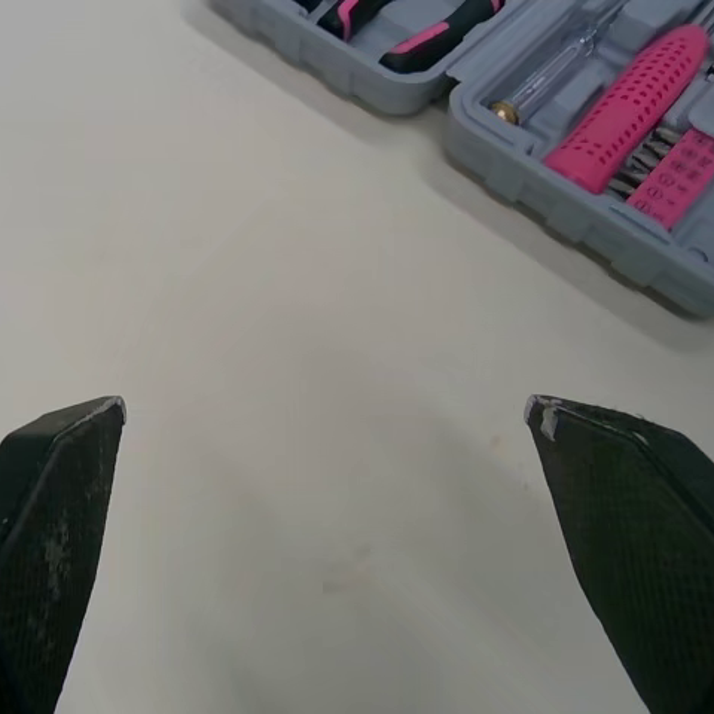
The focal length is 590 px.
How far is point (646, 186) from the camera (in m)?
0.192
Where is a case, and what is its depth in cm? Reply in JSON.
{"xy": [696, 264], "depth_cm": 17.5}
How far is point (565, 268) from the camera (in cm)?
20.1
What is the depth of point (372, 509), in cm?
16.2
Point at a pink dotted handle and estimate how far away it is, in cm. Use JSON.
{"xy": [650, 85], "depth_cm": 20.8}
